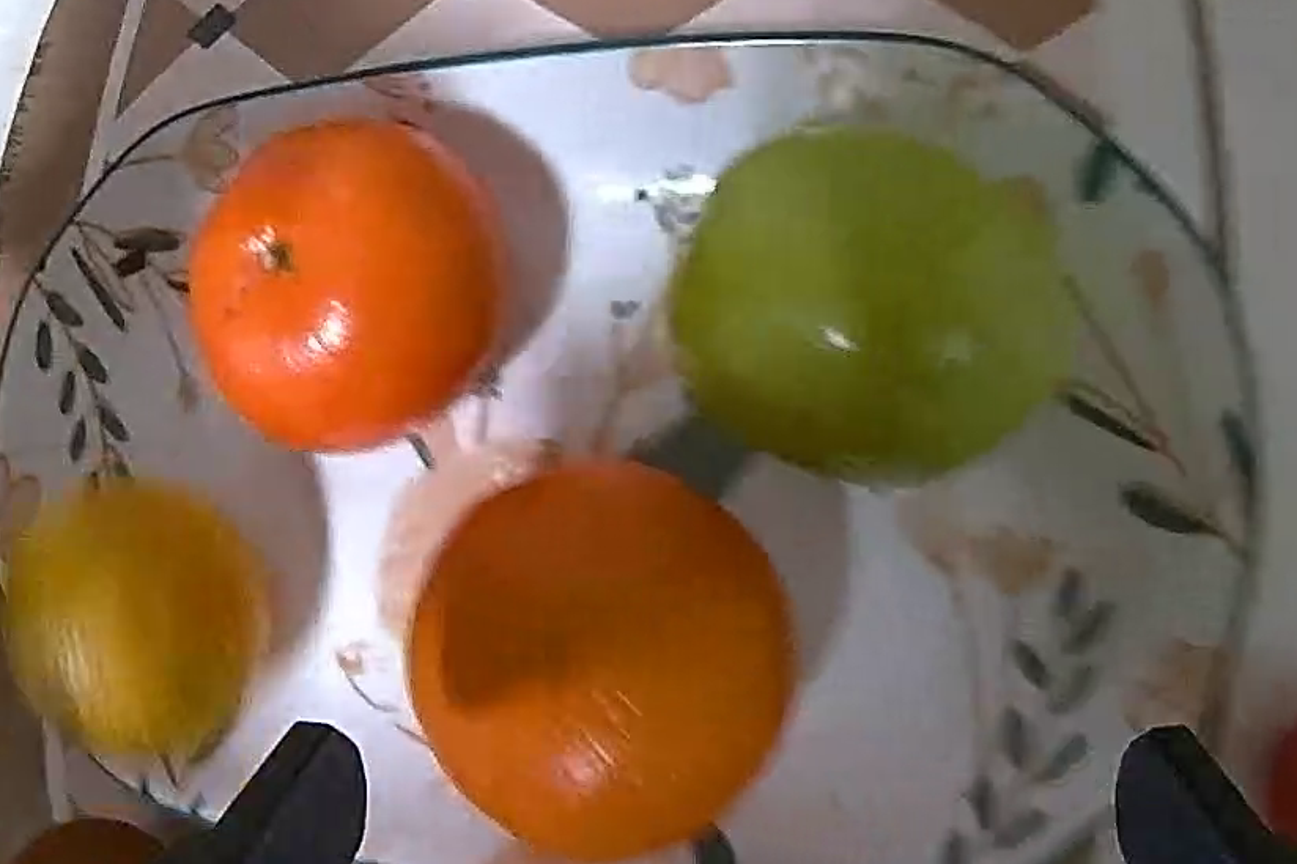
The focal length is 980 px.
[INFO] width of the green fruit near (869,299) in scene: 6 cm.
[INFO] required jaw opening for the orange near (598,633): 6 cm.
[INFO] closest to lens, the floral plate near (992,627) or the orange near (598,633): The orange.
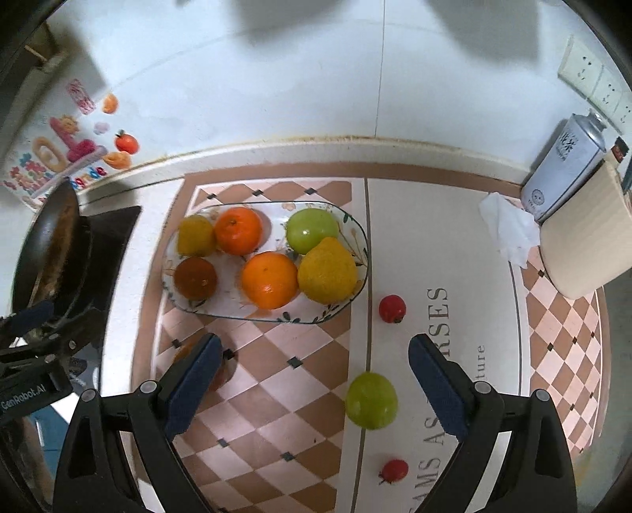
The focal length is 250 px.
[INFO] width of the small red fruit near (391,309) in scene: 3 cm.
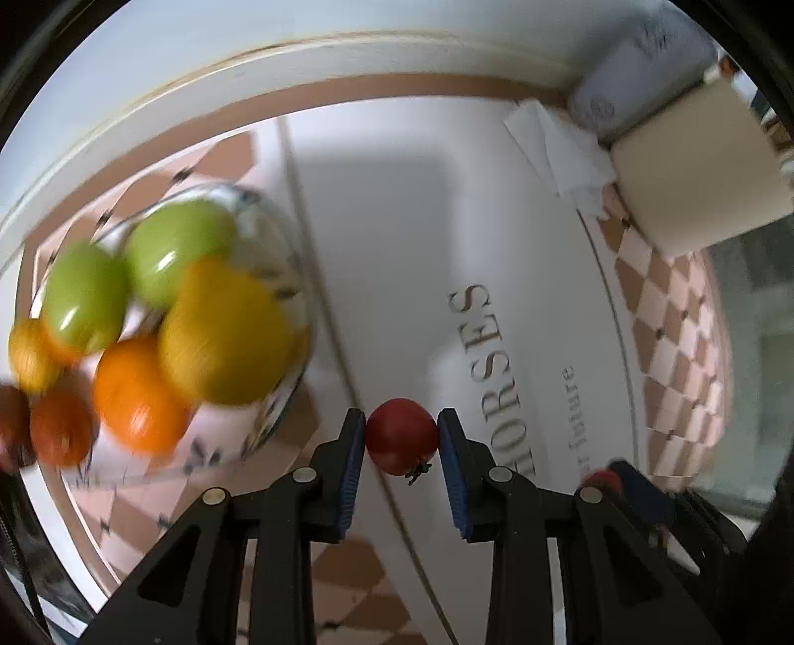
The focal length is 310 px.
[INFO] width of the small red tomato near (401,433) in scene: 3 cm.
